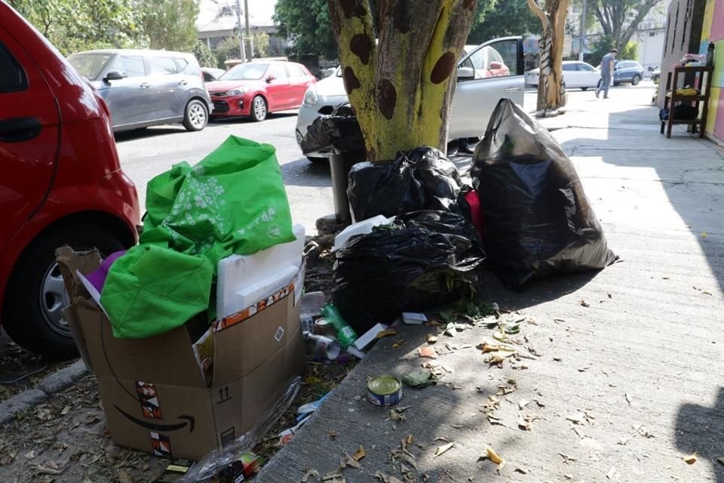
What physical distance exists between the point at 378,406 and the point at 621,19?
191 ft

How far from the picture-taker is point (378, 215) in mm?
3494

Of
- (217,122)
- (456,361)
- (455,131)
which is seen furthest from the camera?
(217,122)

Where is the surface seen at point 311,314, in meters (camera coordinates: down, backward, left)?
(0.42, -3.24, 0.30)

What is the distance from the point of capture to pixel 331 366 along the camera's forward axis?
287cm

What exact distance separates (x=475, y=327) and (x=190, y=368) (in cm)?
152

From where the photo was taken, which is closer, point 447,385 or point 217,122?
point 447,385

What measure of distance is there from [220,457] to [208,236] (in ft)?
2.89

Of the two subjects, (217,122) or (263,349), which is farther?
(217,122)

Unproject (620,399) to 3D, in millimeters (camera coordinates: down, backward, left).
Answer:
(670, -2355, -1095)

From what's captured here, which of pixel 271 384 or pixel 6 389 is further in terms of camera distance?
pixel 6 389

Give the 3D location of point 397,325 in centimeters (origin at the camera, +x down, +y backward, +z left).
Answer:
(45, -297, -19)

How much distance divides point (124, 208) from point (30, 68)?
85 centimetres

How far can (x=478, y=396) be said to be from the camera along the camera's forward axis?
2391 millimetres

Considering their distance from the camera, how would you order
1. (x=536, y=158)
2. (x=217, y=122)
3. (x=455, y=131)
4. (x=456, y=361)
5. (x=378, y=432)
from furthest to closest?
(x=217, y=122), (x=455, y=131), (x=536, y=158), (x=456, y=361), (x=378, y=432)

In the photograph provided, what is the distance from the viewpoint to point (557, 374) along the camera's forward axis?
2.54m

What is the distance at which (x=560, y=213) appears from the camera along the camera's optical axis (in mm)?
3305

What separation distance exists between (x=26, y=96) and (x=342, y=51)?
2112 mm

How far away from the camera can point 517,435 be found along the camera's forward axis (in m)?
2.16

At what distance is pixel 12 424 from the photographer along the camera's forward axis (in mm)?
2596

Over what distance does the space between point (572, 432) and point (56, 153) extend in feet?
8.93

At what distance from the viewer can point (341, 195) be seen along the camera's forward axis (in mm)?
4672

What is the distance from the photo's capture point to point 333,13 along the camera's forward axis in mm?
3932
